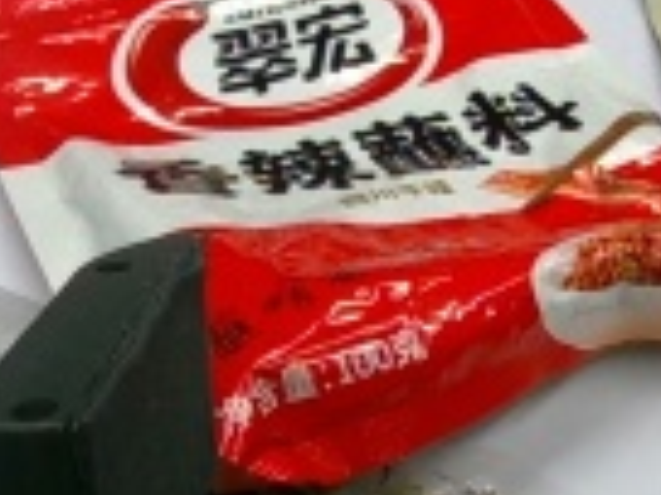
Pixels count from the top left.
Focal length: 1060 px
Q: How far away from the viewer does the glossy red seasoning packet at [347, 143] sit, in cm?
A: 25.1
Q: Check whether the distance from the camera to pixel [493, 196] is below 11 centimeters.
A: nope
Q: Find the distance between pixel [493, 196] and the glossy red seasoning packet at [347, 143]. Measure in cm.
A: 3.8
Q: Could you figure out which of pixel [532, 94] and pixel [541, 279] is farther away?
A: pixel [532, 94]
